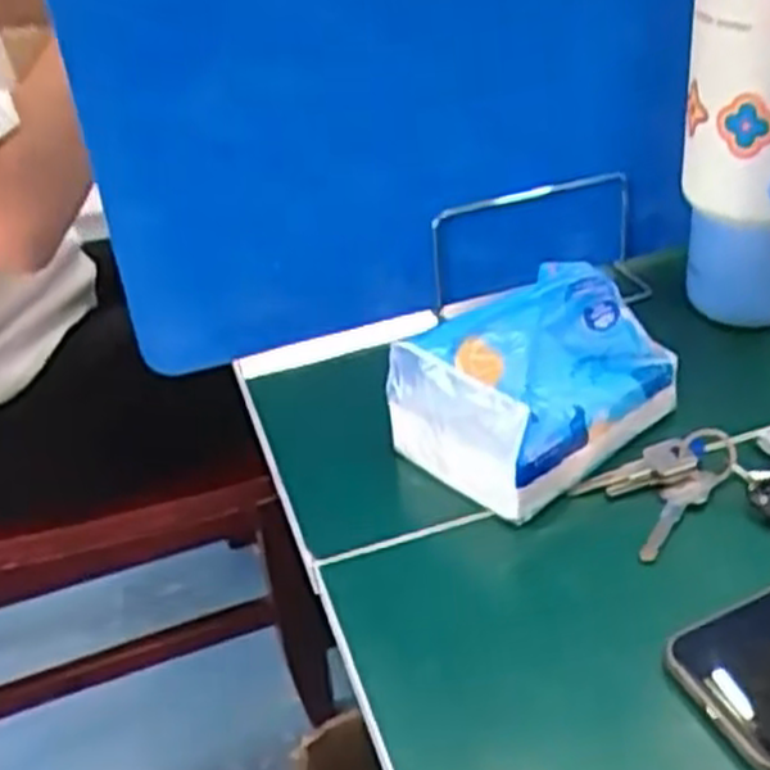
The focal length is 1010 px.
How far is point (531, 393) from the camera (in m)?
0.512
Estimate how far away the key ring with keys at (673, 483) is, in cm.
53.5
